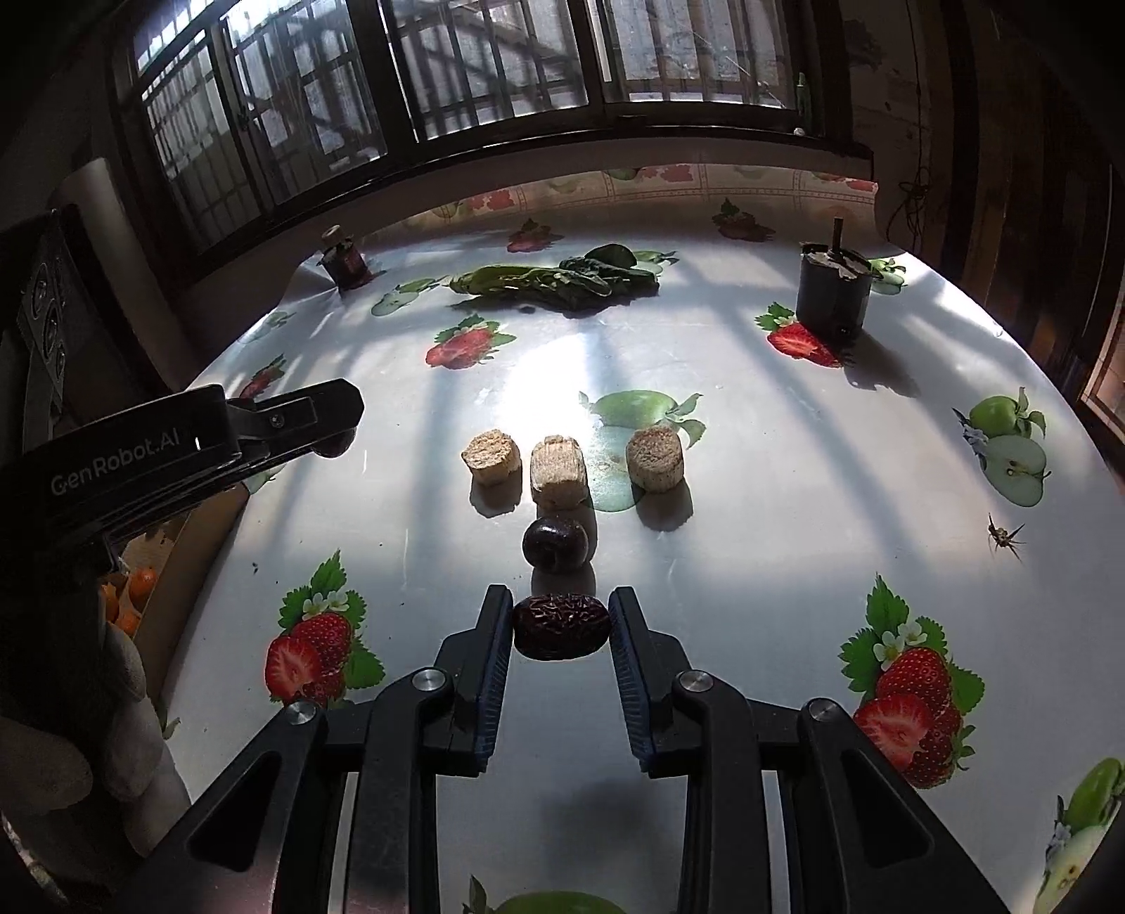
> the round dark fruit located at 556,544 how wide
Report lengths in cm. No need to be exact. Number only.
3
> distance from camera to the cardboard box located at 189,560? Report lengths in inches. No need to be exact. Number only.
8
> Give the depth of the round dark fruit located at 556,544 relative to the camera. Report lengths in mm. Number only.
170
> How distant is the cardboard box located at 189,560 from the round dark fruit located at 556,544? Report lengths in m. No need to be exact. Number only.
0.24
